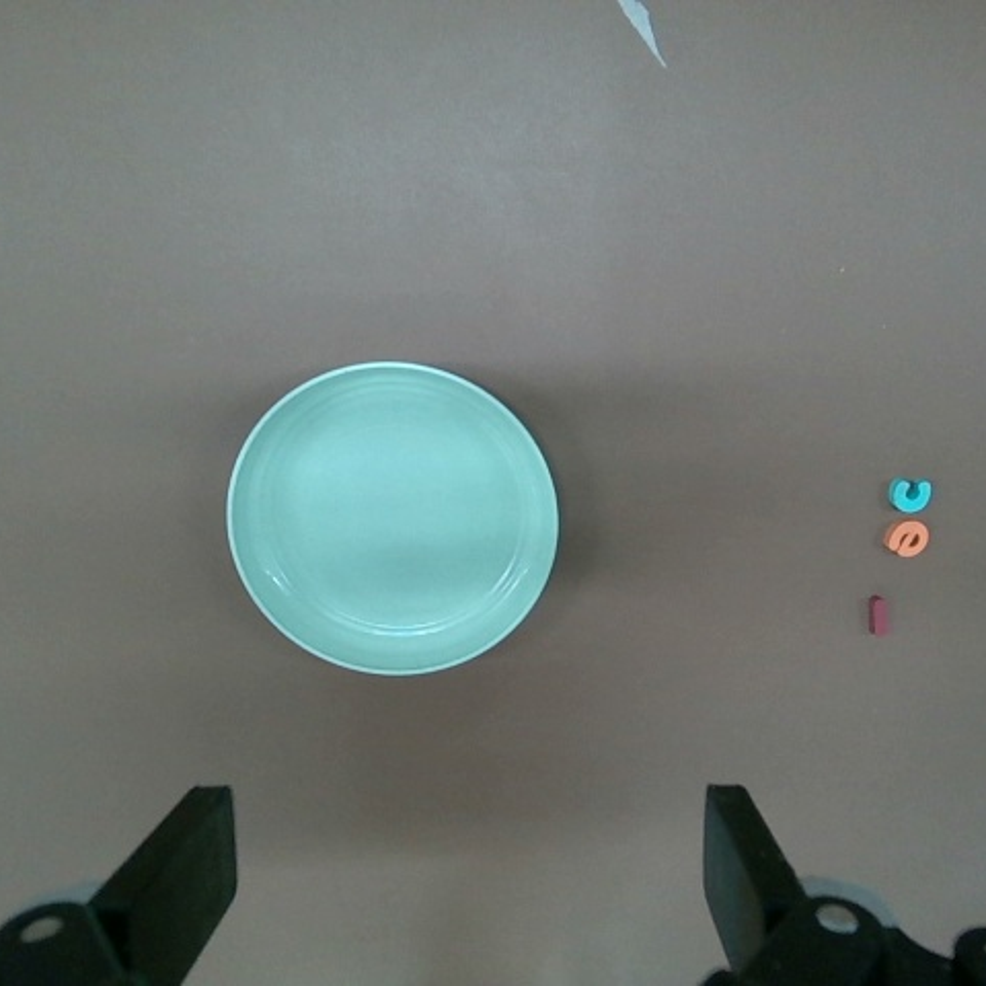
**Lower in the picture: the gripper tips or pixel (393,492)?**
The gripper tips.

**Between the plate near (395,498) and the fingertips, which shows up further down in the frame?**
The fingertips.

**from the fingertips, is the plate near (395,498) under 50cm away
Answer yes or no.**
Yes.

